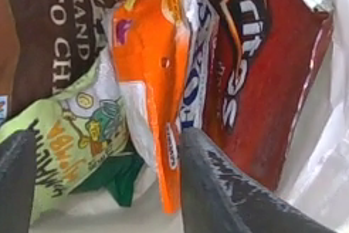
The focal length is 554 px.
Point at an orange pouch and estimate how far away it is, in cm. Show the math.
Position in the image: (155, 57)
Edge pixels: (116, 76), (206, 90)
Apparent span = √((206 − 116)² + (90 − 76)²) = 91 px
Actual span ≈ 5.0 cm
Depth = focal length × actual span / apparent span = 554 × 5.0 / 91 = 30.4 cm
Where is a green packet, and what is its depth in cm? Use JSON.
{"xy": [57, 139], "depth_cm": 30.9}
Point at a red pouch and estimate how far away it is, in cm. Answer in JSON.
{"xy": [253, 22], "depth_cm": 30.0}
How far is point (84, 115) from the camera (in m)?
0.32
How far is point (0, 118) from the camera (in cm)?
28.8
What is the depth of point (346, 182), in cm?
16.8
